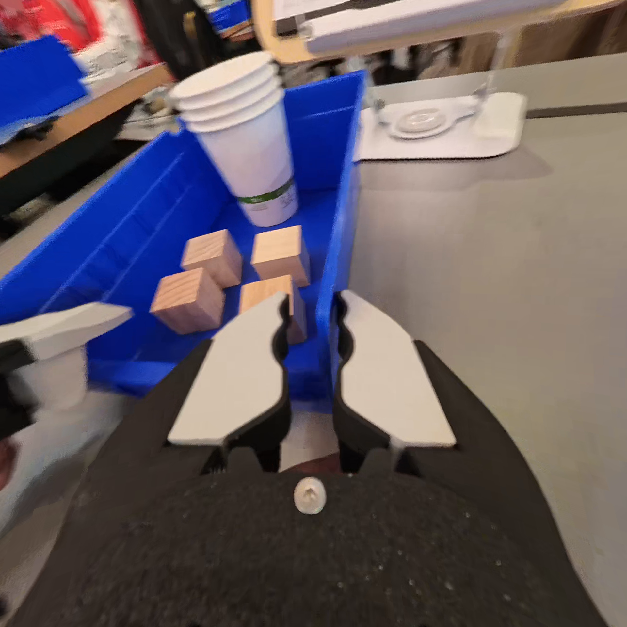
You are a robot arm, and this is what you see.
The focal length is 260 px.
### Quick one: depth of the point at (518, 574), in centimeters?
4.1 cm

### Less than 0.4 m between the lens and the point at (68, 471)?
Yes

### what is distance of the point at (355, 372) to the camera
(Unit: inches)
3.2 in

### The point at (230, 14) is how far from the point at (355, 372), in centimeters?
321.9 cm

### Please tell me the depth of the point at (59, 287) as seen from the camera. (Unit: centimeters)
19.0 cm

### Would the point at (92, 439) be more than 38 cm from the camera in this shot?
No

